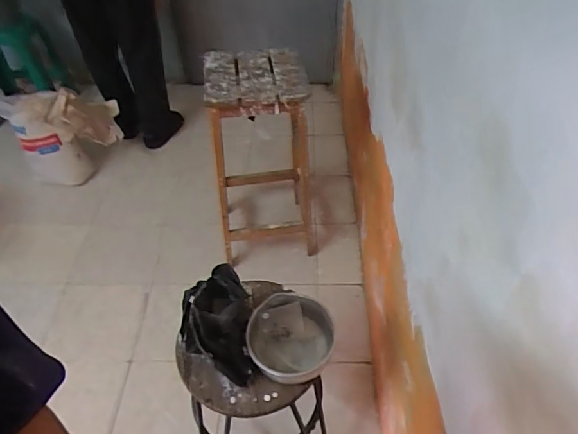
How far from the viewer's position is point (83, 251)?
1.89 metres

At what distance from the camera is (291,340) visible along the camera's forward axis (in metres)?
1.03

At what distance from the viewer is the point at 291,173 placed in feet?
6.32

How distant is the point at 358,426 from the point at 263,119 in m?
1.56

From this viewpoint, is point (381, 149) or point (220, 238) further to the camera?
point (220, 238)

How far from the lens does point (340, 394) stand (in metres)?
1.43

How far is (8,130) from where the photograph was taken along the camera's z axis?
2.19m

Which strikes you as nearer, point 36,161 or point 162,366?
point 162,366

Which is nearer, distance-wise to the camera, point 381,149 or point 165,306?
point 381,149

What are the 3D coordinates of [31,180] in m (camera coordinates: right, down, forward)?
(-1.150, -0.162, 2.074)

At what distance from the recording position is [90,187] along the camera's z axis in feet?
6.87

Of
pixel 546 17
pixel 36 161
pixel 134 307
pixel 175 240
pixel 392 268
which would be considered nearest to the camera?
pixel 546 17

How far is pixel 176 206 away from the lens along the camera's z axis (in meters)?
1.98

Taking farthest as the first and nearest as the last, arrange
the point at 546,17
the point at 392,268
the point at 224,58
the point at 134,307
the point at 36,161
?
1. the point at 36,161
2. the point at 134,307
3. the point at 224,58
4. the point at 392,268
5. the point at 546,17

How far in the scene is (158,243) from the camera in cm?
184.0

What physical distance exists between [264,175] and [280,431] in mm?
950

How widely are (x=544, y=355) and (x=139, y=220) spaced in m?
1.74

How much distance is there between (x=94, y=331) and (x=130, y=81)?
1.32 m

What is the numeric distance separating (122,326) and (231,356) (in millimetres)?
809

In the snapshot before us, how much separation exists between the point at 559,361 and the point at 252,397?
0.69 m

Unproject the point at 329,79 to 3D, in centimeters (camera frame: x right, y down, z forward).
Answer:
(24.2, -81.9, 275.7)

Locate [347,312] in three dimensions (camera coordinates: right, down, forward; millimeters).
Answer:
(208, 343, 1660)

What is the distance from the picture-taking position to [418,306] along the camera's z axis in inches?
36.11
